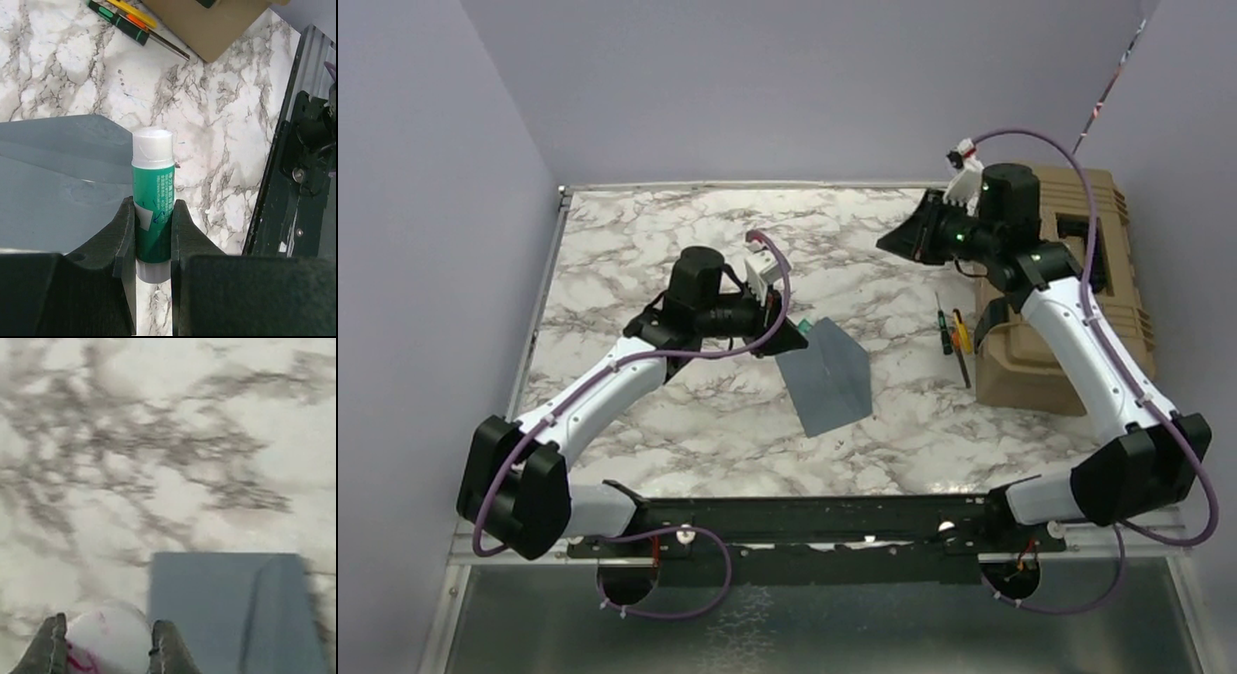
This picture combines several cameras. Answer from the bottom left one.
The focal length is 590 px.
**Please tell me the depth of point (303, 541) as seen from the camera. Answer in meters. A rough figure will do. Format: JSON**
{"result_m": 0.42}

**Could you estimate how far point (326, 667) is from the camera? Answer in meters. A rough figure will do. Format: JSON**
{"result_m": 0.39}

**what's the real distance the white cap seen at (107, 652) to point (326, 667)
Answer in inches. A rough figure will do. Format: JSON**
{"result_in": 12}

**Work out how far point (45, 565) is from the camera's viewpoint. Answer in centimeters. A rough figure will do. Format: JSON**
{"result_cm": 55}

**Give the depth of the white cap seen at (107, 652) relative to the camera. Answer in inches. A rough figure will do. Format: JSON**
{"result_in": 5}

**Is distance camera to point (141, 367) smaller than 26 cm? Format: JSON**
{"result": false}

